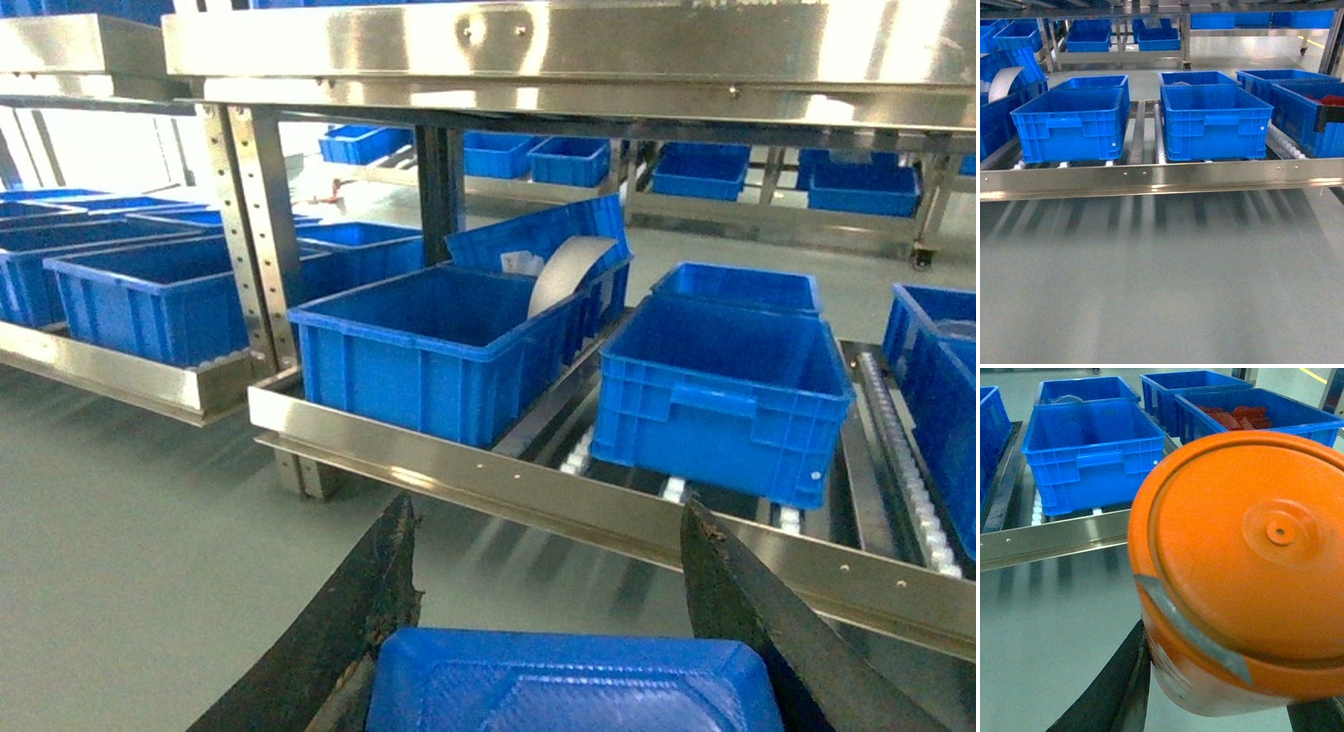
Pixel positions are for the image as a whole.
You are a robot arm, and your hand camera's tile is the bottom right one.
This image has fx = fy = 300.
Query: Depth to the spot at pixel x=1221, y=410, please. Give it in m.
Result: 1.093m, roughly.
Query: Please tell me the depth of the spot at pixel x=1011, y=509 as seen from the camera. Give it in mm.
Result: 801mm or so.
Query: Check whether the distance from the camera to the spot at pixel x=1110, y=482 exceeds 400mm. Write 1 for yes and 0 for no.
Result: 1
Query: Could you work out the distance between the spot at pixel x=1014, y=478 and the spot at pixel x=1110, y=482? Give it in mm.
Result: ~343mm
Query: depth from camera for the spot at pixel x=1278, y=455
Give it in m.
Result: About 0.065m from the camera.
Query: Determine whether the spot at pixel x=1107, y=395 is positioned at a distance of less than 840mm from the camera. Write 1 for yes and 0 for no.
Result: 0
